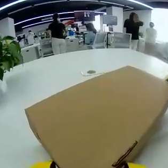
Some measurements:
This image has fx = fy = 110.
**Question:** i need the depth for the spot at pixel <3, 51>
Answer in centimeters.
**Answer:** 39.6

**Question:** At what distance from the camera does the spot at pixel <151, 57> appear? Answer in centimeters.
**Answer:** 85.0

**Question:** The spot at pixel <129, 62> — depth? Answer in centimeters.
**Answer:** 67.2

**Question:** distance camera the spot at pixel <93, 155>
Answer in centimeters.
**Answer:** 8.8

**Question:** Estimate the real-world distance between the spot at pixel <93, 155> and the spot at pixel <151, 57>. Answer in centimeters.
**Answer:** 100.2

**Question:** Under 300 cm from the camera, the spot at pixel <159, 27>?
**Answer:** No.

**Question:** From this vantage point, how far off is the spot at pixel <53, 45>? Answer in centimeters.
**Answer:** 259.7

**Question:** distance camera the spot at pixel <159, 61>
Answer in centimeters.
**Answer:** 75.0

